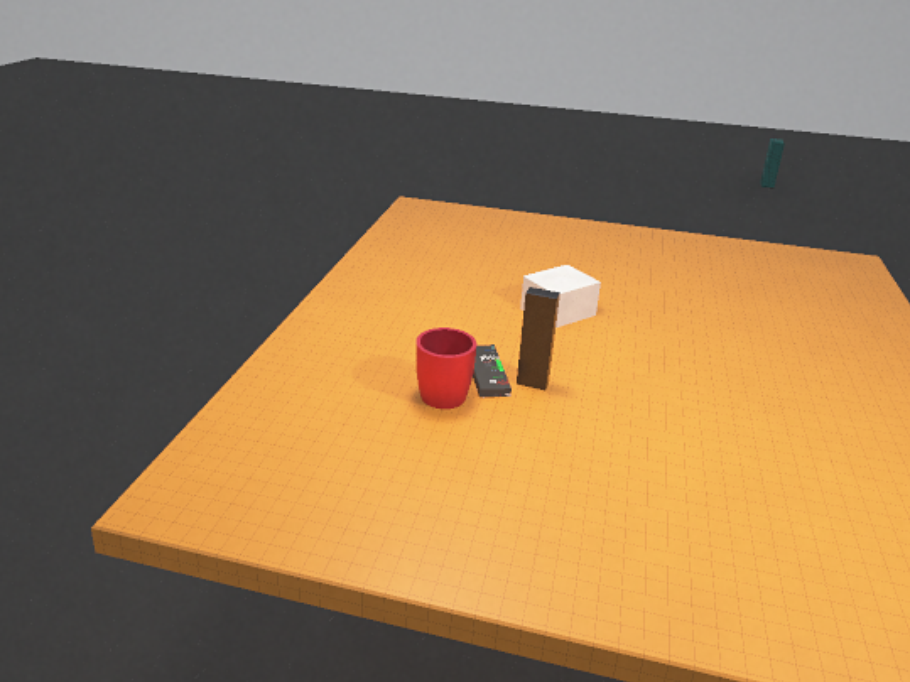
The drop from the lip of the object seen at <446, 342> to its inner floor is 6.1 cm.
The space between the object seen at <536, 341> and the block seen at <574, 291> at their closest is 12.6 cm.
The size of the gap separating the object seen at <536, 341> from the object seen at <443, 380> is 5.3 cm.
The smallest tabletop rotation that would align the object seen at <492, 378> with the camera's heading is 10 degrees.
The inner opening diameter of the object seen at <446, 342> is 5.3 cm.
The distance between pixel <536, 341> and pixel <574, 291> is 16.7 cm.
